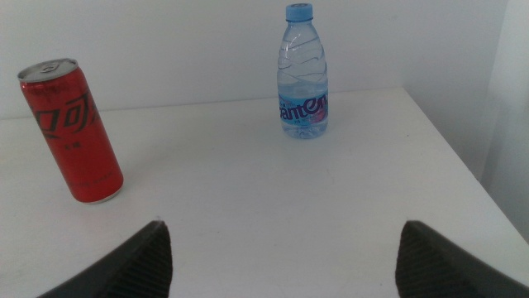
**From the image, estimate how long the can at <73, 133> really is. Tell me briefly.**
The real-world length of the can at <73, 133> comes to approximately 15.3 centimetres.

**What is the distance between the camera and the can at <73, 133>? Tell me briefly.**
The can at <73, 133> sits 36.7 centimetres from the camera.

